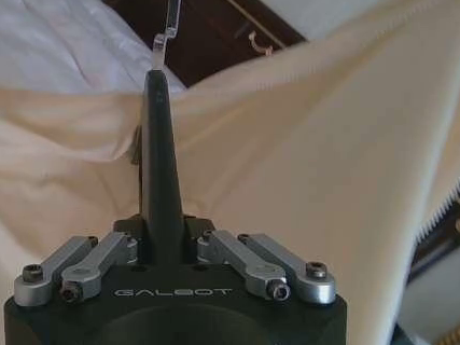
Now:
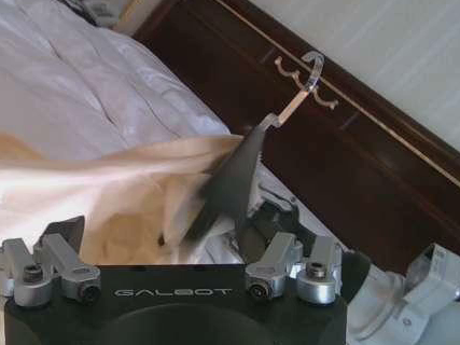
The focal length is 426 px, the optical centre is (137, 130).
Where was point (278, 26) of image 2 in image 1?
[253, 0]
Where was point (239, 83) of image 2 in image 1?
[211, 56]
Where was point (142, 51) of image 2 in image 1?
[113, 16]
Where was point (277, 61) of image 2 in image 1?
[251, 36]
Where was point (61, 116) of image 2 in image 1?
[39, 73]
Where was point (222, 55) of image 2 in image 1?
[195, 26]
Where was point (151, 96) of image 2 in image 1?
[127, 61]
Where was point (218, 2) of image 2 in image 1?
out of view
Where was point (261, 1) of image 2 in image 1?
out of view
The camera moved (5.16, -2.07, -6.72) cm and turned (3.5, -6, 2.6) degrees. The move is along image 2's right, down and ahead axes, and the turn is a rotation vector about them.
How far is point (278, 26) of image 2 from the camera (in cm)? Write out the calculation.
Same point in image 1: (253, 0)
Lens distortion: small
Corrected for the turn = (253, 0) rotated by (-3.5, 6, -2.6) degrees = (294, 18)
Shift in x = 294 - 278 = 16 px
Pixels from centre = 294 - 137 = 157 px
Depth = (focal length × move right - pixels from centre × move ahead) / shift = (426 × 5.16 - 157 × (-6.72)) / 16 = (2198.16 - (-1055.04)) / 16 = 3253.2 / 16 = 203.3 cm
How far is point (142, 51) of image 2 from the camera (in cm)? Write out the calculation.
Same point in image 1: (113, 16)
Lens distortion: small
Corrected for the turn = (113, 16) rotated by (-3.5, 6, -2.6) degrees = (153, 44)
Shift in x = 153 - 142 = 11 px
Pixels from centre = 153 - 137 = 16 px
Depth = (focal length × move right - pixels from centre × move ahead) / shift = (426 × 5.16 - 16 × (-6.72)) / 11 = (2198.16 - (-107.52)) / 11 = 2305.68 / 11 = 209.6 cm
